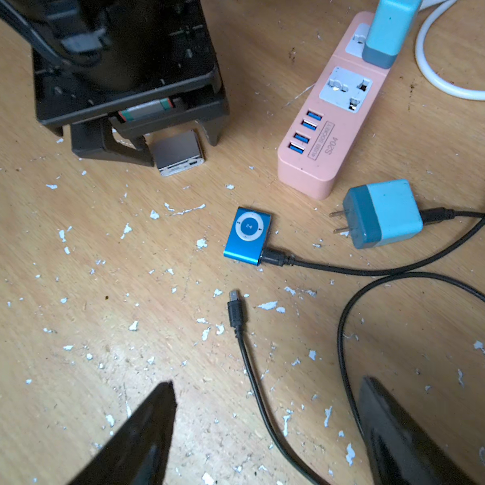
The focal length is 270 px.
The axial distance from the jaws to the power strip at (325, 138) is 159 mm.
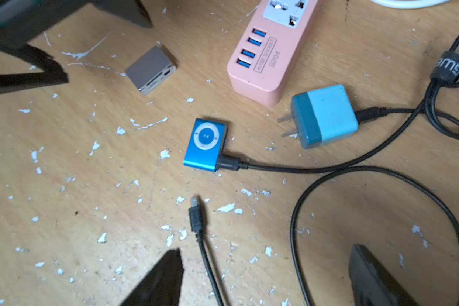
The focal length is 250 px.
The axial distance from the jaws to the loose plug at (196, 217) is 82 mm.
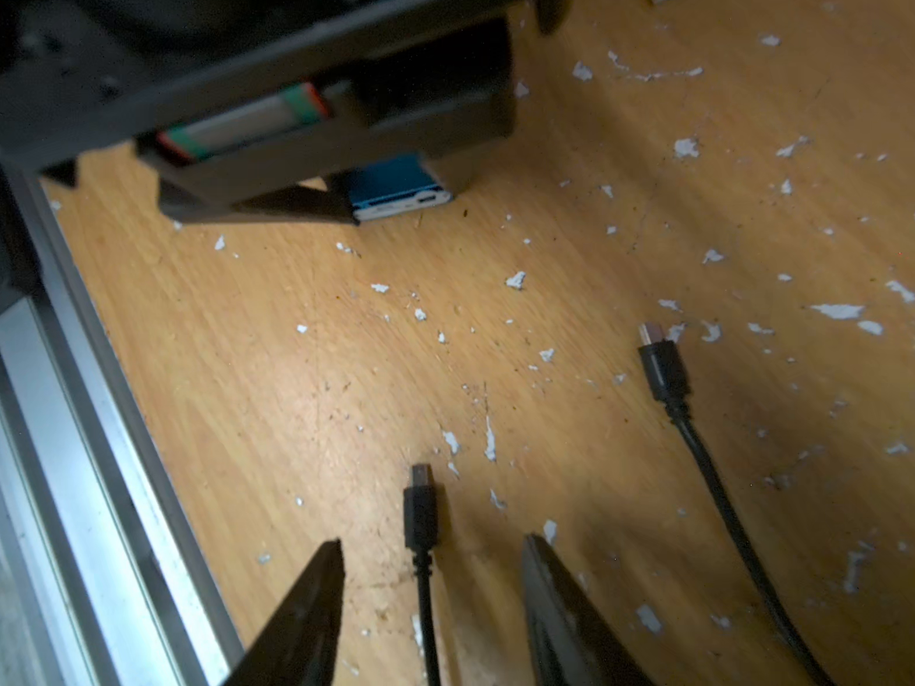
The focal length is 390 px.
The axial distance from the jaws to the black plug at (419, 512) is 31 mm.
